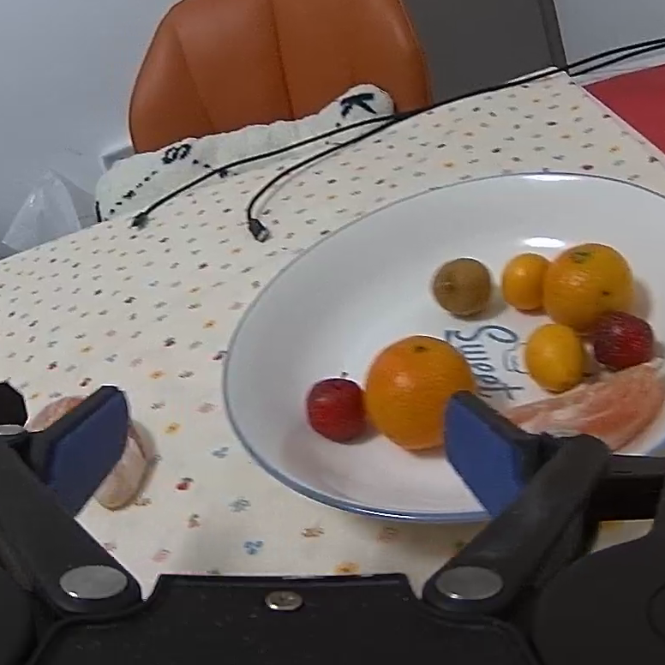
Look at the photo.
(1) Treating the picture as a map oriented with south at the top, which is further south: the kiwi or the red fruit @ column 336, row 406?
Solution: The kiwi
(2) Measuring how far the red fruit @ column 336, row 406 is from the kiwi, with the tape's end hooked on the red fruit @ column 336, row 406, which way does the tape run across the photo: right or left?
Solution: Right
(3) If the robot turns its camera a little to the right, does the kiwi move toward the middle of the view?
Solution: Yes
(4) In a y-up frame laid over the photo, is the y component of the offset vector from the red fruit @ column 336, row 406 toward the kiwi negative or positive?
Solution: Positive
